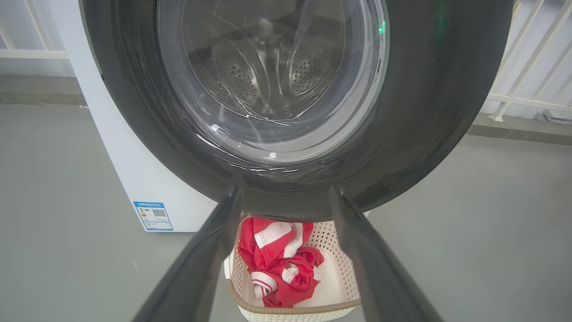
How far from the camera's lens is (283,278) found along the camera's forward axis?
1.434ft

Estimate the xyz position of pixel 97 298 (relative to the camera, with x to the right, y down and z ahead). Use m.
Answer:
(-0.389, 0.265, 0.421)

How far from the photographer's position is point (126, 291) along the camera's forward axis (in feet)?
1.451

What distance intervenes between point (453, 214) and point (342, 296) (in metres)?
0.640

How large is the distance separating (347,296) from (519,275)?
0.658 m

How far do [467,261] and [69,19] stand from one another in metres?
1.090

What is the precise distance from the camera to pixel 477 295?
0.586 metres

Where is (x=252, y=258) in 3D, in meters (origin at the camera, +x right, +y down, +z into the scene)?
(-0.074, 0.192, 0.466)

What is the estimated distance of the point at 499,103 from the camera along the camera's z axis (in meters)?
1.356

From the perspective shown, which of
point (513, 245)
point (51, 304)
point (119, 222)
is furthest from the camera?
point (513, 245)

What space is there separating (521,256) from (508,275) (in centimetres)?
14.8

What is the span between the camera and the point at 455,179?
1.047 metres

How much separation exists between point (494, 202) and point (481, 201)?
75 millimetres

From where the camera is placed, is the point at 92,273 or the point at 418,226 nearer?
the point at 92,273

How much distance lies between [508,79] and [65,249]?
83.53 inches

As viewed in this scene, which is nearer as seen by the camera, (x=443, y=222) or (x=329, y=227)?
(x=329, y=227)

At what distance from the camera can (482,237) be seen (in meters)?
0.770

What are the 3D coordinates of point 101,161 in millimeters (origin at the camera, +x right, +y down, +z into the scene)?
(-615, -29, 695)

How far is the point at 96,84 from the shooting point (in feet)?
1.087

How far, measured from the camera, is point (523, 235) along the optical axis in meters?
0.818

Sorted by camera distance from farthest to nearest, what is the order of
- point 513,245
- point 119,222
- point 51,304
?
1. point 513,245
2. point 119,222
3. point 51,304

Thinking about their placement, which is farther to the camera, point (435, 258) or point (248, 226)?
point (435, 258)

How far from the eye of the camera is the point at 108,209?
57.2 centimetres
